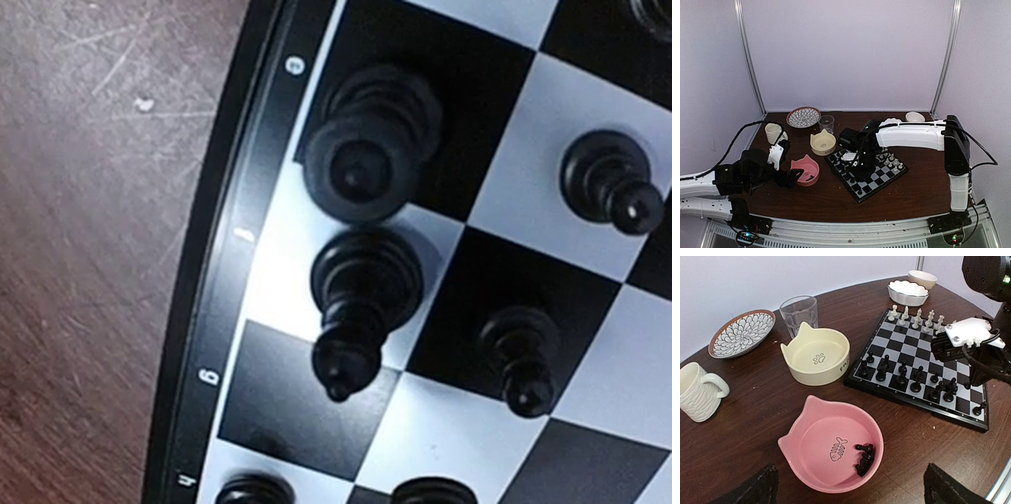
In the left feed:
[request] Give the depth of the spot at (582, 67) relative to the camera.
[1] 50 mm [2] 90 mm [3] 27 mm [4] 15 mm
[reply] 2
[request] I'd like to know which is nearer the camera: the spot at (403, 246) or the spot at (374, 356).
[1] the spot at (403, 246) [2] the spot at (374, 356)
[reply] 2
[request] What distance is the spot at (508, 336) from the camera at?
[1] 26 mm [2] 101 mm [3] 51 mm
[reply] 2
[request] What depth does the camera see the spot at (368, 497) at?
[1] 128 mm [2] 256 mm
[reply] 1
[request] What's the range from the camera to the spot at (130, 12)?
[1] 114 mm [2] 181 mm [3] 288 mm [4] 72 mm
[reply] 1
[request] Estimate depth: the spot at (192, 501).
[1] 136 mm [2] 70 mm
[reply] 1
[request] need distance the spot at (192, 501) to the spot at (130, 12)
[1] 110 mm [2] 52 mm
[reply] 1
